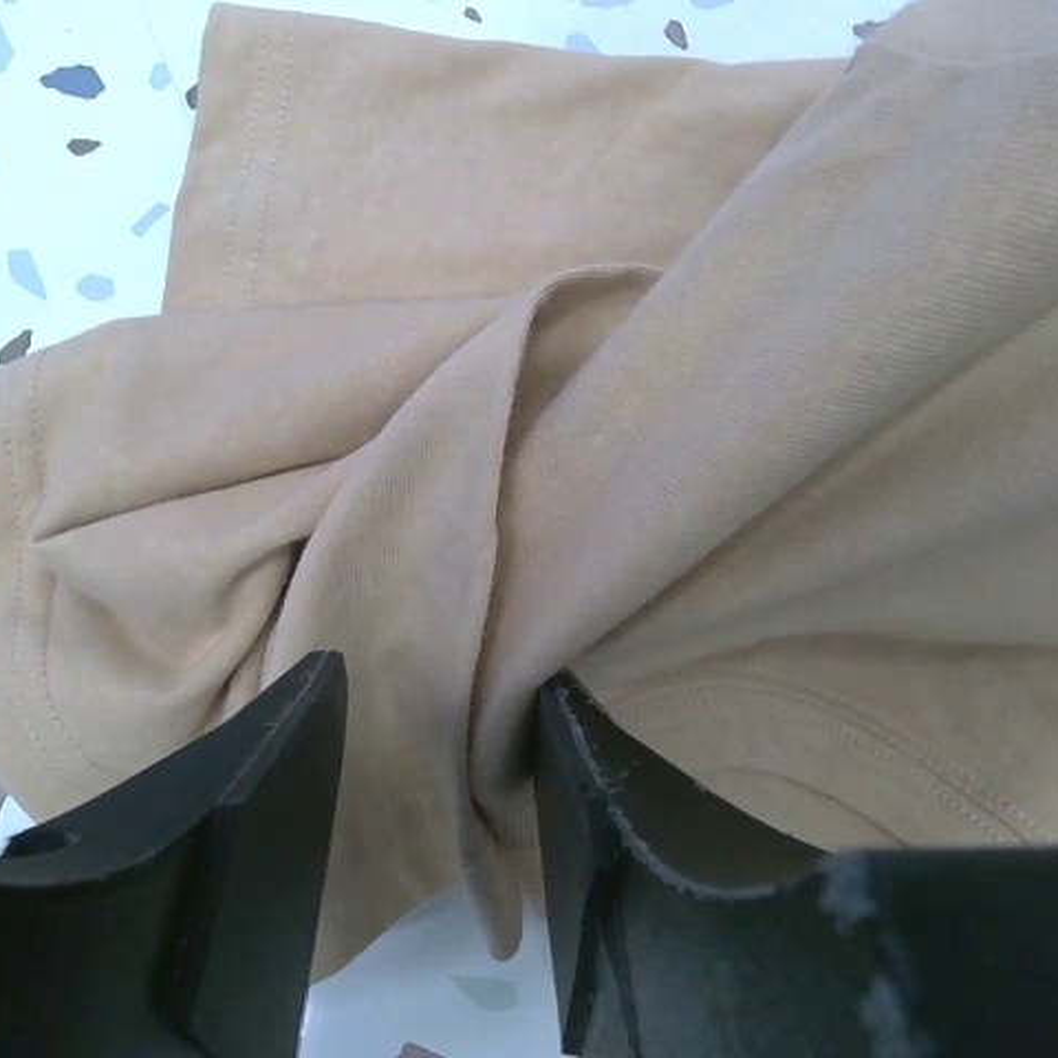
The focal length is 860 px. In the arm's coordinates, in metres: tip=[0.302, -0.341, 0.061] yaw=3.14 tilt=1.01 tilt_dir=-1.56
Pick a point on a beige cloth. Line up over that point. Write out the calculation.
Beige cloth: at (730, 391)
Where the gripper would land: (438, 678)
Error right in the image ≈ 0.044 m
Error up in the image ≈ 0.041 m
Image right, in the arm's axes = (cos(yaw), sin(yaw)) = (cos(3.14), sin(3.14)) = (-1.000, 0.002)
Image up, in the arm's axes = (-sin(yaw), cos(yaw)) = (-0.002, -1.000)
Move = error right · image right + error up · image up = 0.044 · (-1.000, 0.002) + 0.041 · (-0.002, -1.000) = (-0.044, -0.041) m
Goal = tip + move = (0.302, -0.341) + (-0.044, -0.041) = (0.258, -0.382) m
Distance to move = √((-0.044)² + (-0.041)²) = 0.060 m
Lined up before the move (within 0.02 m)? 0.060 ≥ 0.02, so no
